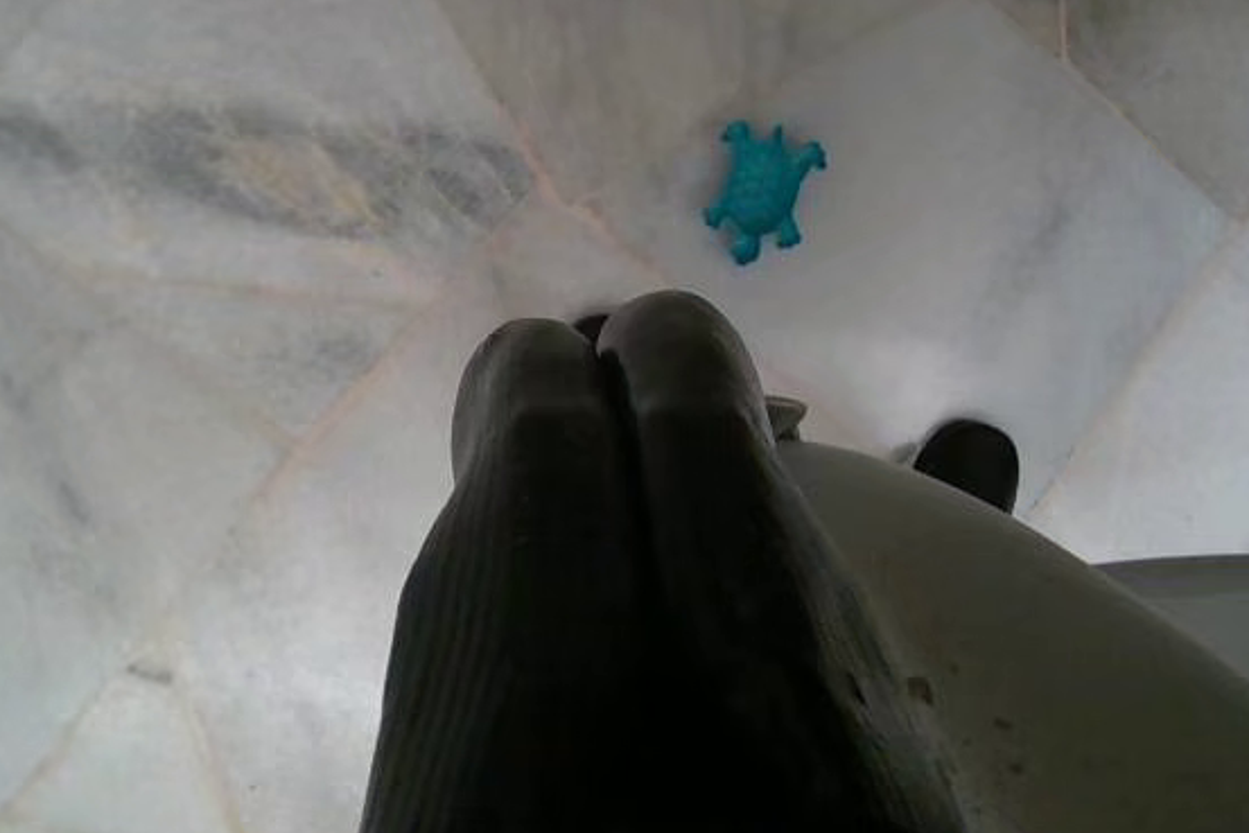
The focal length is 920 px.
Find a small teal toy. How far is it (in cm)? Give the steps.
Position in the image: (766, 168)
Edge pixels: (747, 263), (780, 124)
Size in pixels = sqrt((780 - 747)**2 + (263 - 124)**2) = 143 px
True size ~ 9.9 cm
Distance = focal length * true size / size in pixels = 920 * 9.9 / 143 = 63.7 cm
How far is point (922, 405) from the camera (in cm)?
63.7
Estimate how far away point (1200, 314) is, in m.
0.645
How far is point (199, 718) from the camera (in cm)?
64.5
